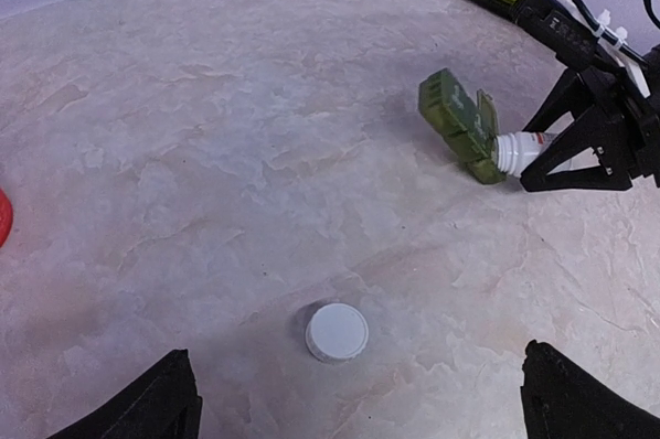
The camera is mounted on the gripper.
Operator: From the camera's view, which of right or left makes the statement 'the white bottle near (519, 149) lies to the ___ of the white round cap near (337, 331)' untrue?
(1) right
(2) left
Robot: (2)
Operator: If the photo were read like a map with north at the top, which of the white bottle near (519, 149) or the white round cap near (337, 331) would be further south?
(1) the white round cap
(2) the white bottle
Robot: (1)
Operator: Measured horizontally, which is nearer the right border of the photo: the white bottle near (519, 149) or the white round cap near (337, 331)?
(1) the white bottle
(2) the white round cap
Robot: (1)
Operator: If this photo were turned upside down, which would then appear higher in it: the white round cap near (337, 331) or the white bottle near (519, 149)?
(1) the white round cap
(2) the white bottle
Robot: (1)
